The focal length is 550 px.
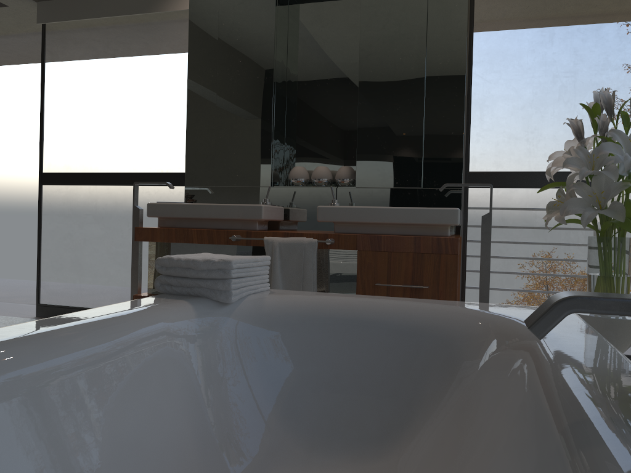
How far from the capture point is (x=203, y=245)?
3.14 m

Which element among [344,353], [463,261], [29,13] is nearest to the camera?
[344,353]

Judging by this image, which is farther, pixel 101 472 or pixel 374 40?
pixel 374 40

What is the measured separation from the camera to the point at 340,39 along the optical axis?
140 inches

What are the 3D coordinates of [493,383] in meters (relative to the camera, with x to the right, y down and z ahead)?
(0.46, 0.40, 1.42)

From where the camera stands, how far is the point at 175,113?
6.22 metres

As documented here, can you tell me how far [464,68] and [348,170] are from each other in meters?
0.89

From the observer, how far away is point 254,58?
11.4 feet

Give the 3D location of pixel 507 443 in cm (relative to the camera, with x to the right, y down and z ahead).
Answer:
(38, 42, 108)

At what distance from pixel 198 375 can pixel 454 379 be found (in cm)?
75

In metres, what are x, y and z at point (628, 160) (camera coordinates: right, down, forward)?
(0.98, -0.22, 1.70)

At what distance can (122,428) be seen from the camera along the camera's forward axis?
1.25m

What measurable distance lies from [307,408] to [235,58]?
250cm

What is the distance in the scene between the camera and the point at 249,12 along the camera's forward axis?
3.48 meters

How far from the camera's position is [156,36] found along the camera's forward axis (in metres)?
9.18

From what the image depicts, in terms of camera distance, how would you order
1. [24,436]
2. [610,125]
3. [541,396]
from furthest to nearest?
[610,125]
[24,436]
[541,396]

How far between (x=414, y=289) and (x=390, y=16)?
1.63m

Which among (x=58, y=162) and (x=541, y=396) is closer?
(x=541, y=396)

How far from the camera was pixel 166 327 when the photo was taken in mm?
1543

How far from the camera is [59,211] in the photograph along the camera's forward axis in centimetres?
658

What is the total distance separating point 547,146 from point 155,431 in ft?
16.5

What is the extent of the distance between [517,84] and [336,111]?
2701mm

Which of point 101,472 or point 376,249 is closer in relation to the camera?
point 101,472
